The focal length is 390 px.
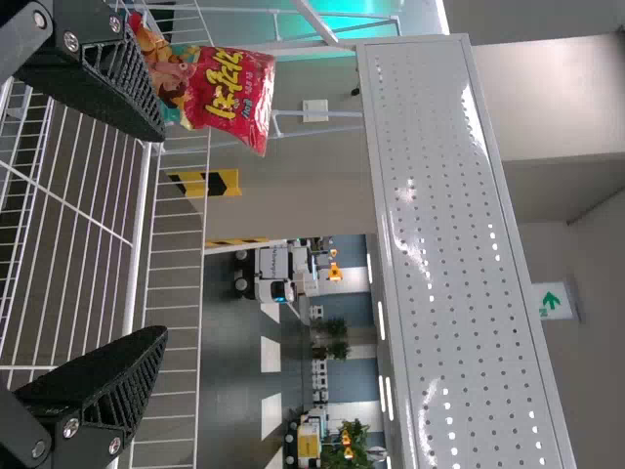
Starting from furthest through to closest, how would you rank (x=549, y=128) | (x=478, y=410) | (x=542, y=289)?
(x=542, y=289) → (x=549, y=128) → (x=478, y=410)

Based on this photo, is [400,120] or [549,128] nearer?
[400,120]

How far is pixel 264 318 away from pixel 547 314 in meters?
4.248

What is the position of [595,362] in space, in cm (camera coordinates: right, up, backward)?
(157.6, -73.7, -215.8)

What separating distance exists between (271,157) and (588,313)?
6.502 feet

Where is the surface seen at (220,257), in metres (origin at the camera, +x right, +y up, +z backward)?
(-1.091, -0.286, -4.348)

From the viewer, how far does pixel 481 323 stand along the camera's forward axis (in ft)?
1.595

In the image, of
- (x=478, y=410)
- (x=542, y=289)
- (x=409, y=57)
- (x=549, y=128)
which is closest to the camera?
(x=478, y=410)

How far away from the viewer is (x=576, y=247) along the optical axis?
2.260 metres

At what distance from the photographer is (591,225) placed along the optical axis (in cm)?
212.2

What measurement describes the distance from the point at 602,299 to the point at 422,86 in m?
2.093

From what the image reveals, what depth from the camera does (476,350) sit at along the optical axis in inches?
18.72

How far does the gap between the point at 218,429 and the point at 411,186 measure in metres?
4.101

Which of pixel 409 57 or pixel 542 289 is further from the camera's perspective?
pixel 542 289

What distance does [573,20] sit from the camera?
2142mm

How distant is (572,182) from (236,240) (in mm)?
1949

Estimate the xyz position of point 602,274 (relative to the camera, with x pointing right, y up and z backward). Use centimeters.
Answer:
(153.8, -22.7, -205.6)

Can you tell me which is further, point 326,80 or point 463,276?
point 326,80

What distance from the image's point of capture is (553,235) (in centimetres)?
236.5

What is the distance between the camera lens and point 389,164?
0.568 meters

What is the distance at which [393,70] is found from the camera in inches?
24.62

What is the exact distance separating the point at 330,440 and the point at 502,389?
836.8cm

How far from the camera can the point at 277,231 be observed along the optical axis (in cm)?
229.9
